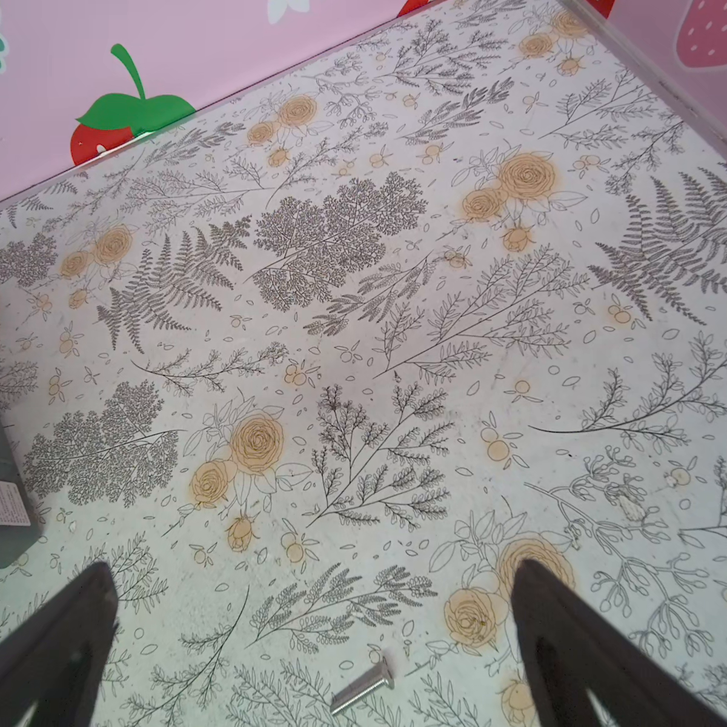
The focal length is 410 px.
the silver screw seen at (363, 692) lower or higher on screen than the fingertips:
lower
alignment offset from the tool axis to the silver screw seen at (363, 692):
3 cm to the right; 16 cm down
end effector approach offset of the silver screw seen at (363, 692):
6 cm
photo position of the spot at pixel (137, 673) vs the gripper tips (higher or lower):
lower
